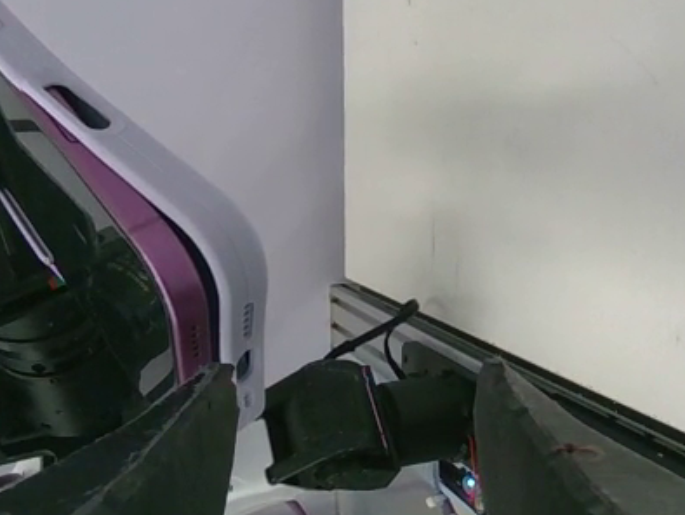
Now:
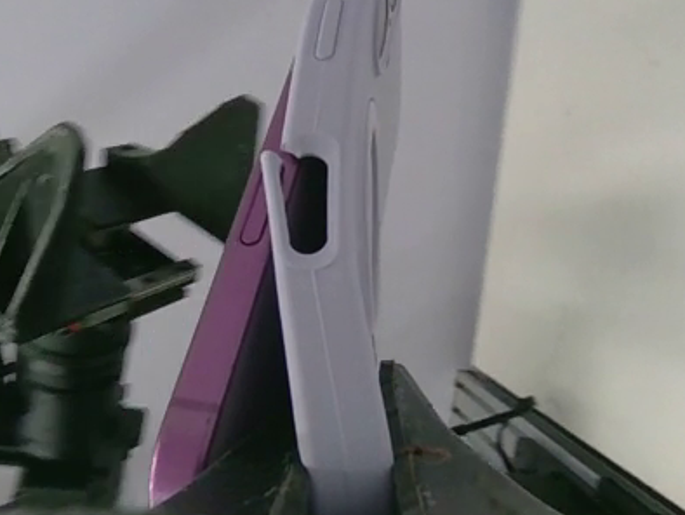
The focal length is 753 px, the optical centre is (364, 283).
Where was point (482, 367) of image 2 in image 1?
[355, 279]
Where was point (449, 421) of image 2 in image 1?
[330, 338]
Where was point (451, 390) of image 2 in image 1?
[327, 306]
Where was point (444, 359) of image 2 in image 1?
[319, 275]
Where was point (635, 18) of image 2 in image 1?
out of view
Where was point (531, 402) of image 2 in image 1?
[413, 306]
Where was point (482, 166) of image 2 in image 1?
[323, 70]
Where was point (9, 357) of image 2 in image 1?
moved
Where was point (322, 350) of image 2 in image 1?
moved
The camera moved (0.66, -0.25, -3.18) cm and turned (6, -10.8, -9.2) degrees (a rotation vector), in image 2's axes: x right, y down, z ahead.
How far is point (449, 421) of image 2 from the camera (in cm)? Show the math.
Match in image 1: (330, 338)
Lens distortion: small
Corrected for the turn = (330, 338) rotated by (-6, 10.8, 9.2) degrees = (458, 424)
Shift in x = 458 - 449 = 9 px, too small to triangulate
Depth ~ 87.3 cm
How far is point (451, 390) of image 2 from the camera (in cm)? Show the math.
Match in image 1: (327, 306)
Lens distortion: small
Corrected for the turn = (327, 306) rotated by (-6, 10.8, 9.2) degrees = (460, 391)
Shift in x = 460 - 451 = 9 px, too small to triangulate
Depth ~ 86.8 cm
